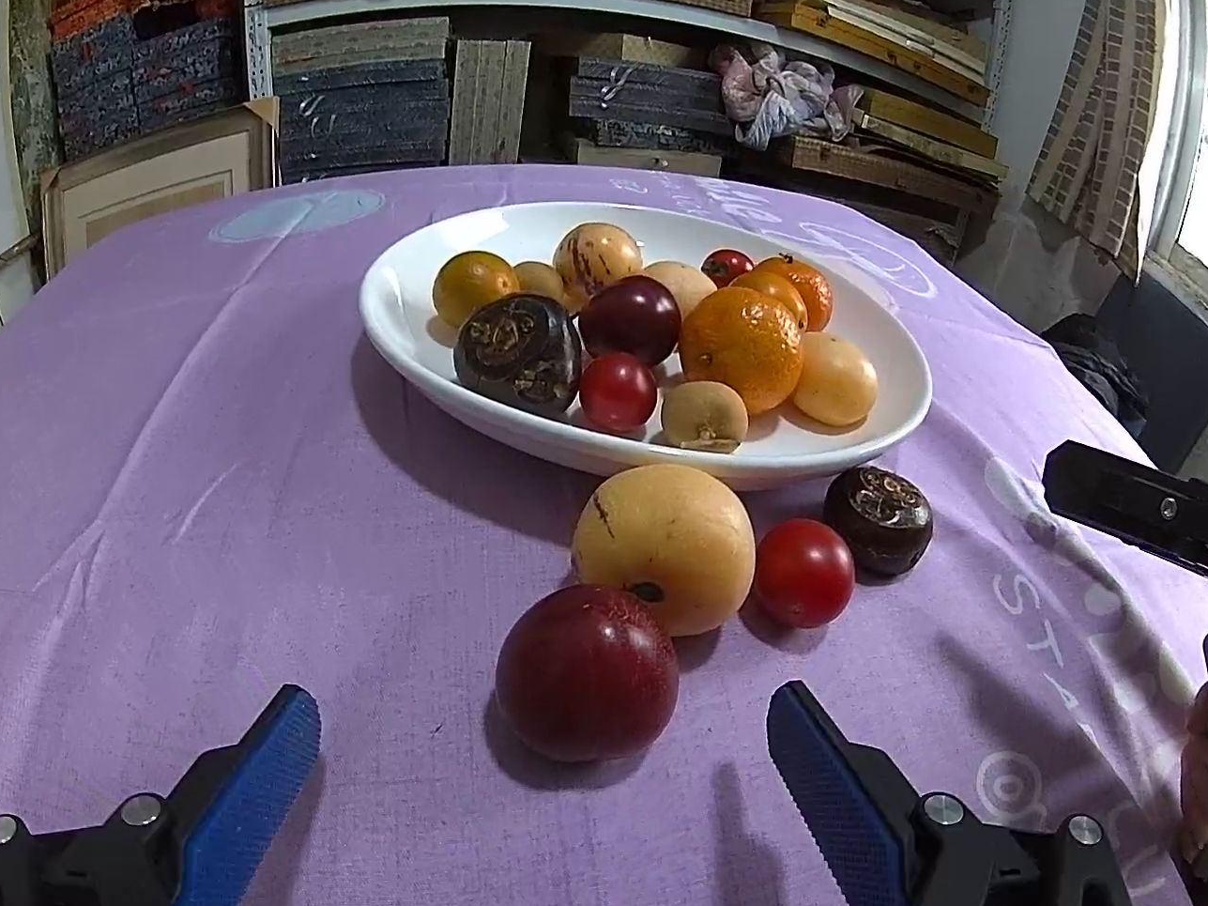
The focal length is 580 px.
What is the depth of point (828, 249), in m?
0.439
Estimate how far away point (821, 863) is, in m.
0.112
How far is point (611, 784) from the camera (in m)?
0.128
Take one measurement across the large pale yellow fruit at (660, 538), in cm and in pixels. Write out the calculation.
Physical size ≈ 4.6 cm
Endpoints: (591, 496), (748, 591)
Size in pixels = √((748 − 591)² + (591 − 496)²) = 184 px
